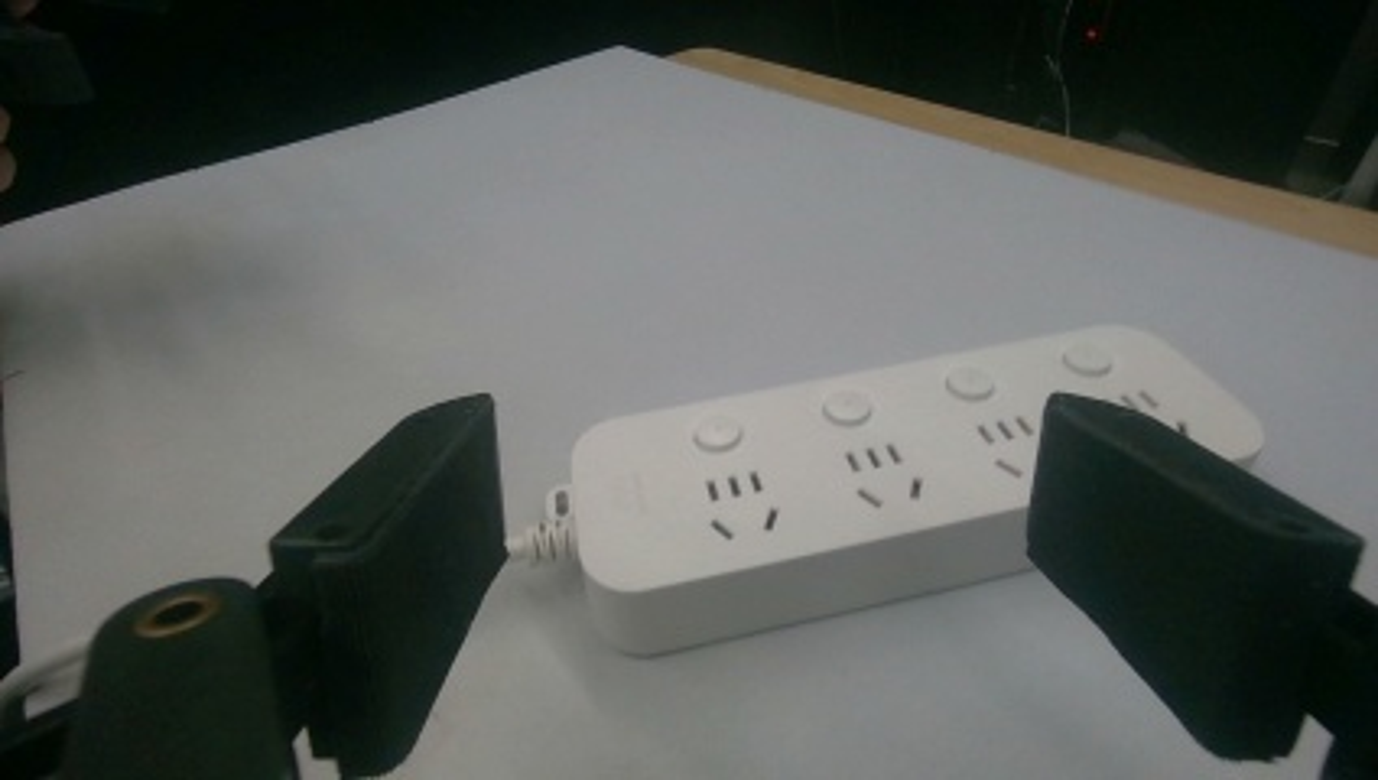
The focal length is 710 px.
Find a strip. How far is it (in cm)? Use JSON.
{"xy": [908, 479], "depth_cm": 19.9}
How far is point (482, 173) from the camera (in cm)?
47.1
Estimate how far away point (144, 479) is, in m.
0.263
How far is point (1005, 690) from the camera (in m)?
0.183
